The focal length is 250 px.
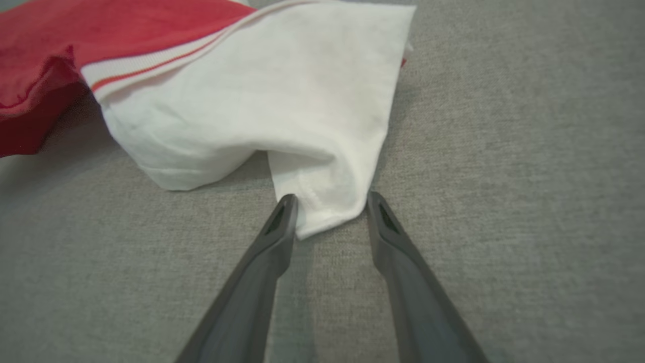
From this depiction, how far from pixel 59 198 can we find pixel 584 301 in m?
0.277

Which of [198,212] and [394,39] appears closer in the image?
[394,39]

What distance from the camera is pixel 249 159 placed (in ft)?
0.418

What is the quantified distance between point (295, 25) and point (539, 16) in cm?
13.0

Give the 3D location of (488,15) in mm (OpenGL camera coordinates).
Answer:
(93, 92, -134)

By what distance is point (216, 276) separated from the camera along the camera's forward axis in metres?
0.104

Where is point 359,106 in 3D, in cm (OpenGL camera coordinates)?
(1.5, 3.0, -10.2)

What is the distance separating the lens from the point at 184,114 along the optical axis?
0.336ft

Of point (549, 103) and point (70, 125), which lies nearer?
point (549, 103)

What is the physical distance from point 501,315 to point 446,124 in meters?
0.074

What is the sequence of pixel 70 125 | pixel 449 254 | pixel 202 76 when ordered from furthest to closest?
pixel 70 125, pixel 202 76, pixel 449 254

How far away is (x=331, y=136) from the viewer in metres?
0.103

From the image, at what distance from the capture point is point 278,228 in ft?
0.291

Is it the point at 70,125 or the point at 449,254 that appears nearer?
the point at 449,254

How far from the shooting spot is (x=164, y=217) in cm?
12.6

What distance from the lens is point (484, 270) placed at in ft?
0.264

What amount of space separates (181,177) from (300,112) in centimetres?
6.6

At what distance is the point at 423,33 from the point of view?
0.140 metres

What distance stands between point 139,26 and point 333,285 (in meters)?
0.154

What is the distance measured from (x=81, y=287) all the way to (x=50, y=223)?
6.7 centimetres

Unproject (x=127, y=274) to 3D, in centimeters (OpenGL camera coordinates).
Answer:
(-9.5, -4.6, -11.8)

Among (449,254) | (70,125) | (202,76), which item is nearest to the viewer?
(449,254)

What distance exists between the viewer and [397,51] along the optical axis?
9.5 cm
